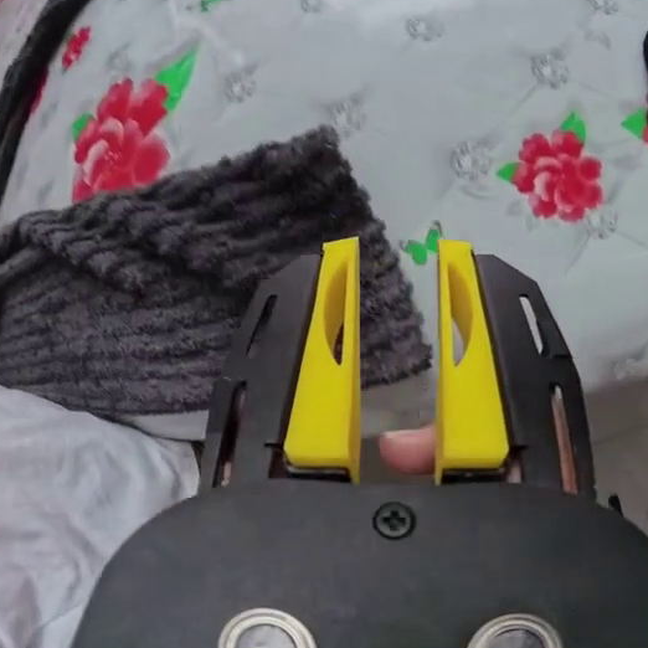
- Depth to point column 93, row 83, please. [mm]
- Around 344 mm.
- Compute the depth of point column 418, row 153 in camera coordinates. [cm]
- Looks like 23.7 cm.
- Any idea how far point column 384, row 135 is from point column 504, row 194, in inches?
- Roughly 4.2 in in a straight line.
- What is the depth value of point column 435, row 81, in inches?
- The camera is 8.6 in from point column 435, row 81.
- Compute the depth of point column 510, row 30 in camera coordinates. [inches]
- The depth is 7.4 in.
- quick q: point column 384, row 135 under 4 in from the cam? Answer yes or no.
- no
